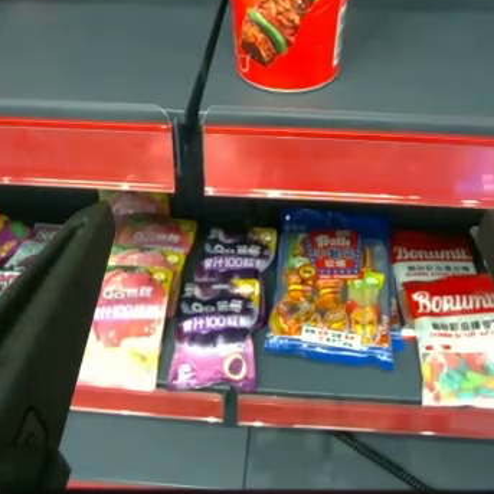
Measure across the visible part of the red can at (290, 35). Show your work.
True span ≈ 6.0 cm
Opposite edges: (234, 35), (340, 35)
Apparent span = 340 - 234 = 106 px
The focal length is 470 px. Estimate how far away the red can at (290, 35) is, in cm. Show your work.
Depth = focal length × true span / apparent span = 470 × 6.0 / 106 = 26.6 cm
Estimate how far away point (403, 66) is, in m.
0.293
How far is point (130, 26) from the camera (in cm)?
33.3
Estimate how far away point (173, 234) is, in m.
0.713
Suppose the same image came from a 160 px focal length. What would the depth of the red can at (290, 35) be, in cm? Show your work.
Depth = focal length × true span / apparent span = 160 × 6.0 / 106 = 9.1 cm
